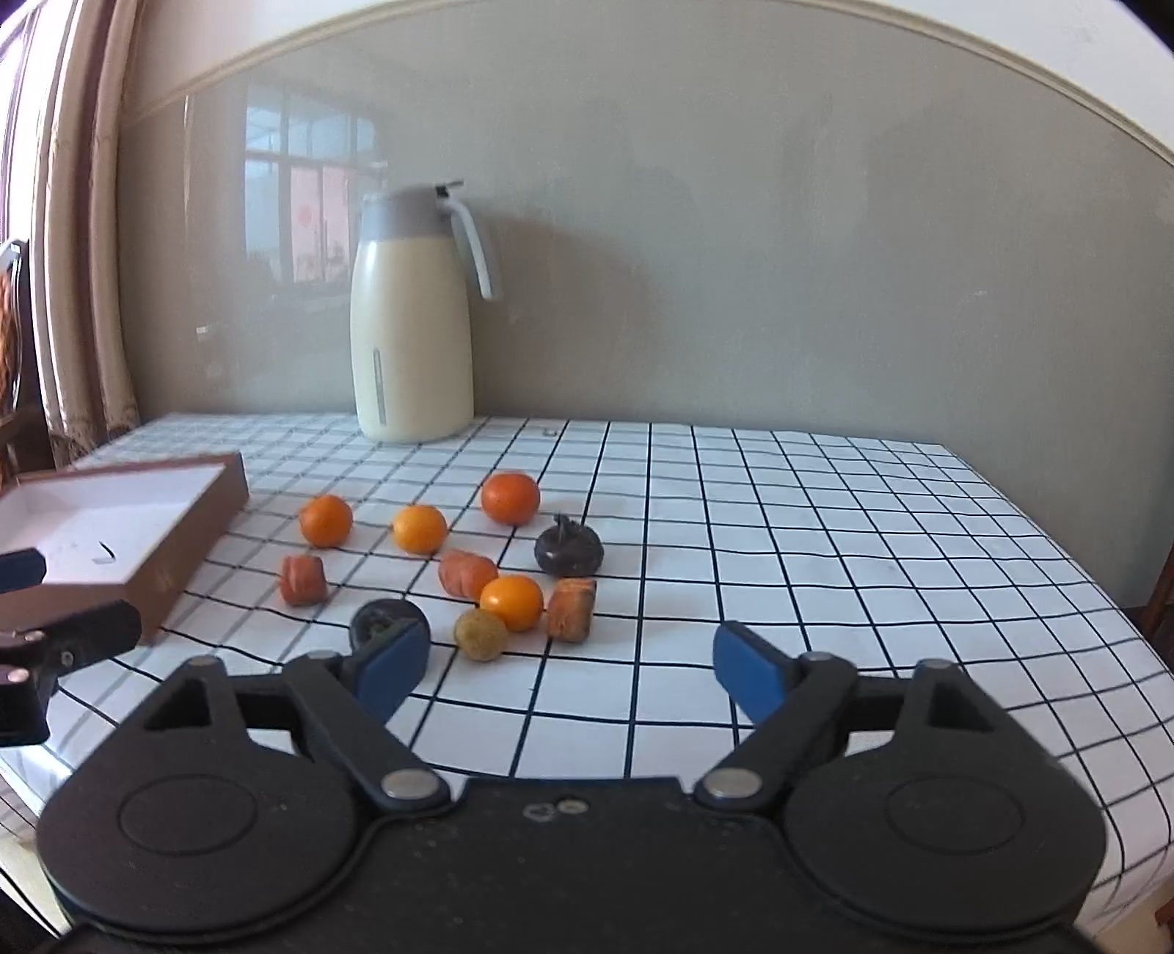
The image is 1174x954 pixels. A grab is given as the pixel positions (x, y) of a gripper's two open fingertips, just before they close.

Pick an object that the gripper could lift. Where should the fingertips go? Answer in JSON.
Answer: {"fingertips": [[274, 597], [338, 583]]}

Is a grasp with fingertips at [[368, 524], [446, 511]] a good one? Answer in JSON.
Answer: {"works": false, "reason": "misses"}

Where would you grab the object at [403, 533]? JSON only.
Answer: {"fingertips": [[377, 547], [468, 539]]}

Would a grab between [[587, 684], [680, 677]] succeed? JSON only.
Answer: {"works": false, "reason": "misses"}

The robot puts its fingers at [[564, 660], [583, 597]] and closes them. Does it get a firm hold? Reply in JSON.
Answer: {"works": true}

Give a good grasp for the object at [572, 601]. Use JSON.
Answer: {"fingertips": [[531, 627], [615, 626]]}

